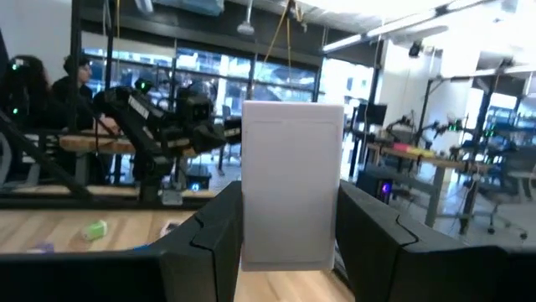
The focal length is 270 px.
- the white rectangular block breadth (cm): 3.4
- real length of the white rectangular block (cm): 6.2
